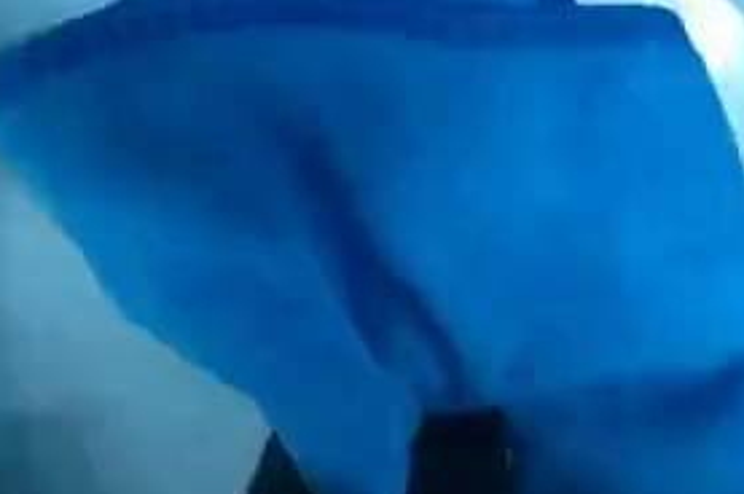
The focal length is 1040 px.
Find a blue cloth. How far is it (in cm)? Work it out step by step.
Pixel: (390, 181)
Edges: (292, 446), (722, 116)
Size in pixels = √((722 - 292)² + (446 - 116)²) = 542 px
True size ≈ 6.7 cm
Depth = focal length × true size / size in pixels = 1040 × 6.7 / 542 = 12.9 cm
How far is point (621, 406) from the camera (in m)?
0.13
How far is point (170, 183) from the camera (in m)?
0.12
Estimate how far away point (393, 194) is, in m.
0.13
